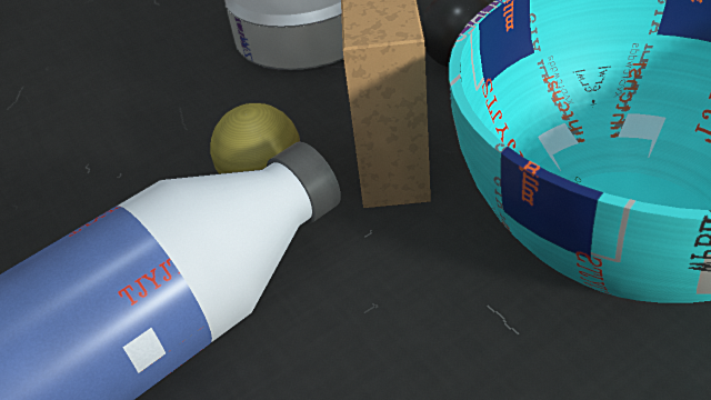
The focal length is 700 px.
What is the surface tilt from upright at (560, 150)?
About 41°.
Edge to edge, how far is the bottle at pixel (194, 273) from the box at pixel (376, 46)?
About 2 centimetres.
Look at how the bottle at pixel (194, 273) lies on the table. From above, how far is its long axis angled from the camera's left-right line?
About 42°.
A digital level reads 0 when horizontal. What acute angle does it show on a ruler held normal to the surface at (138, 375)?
About 3°.
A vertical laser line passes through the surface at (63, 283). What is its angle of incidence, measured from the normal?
About 15°.
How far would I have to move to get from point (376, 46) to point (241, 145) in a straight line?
About 8 centimetres.
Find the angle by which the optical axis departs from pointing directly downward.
About 47°.
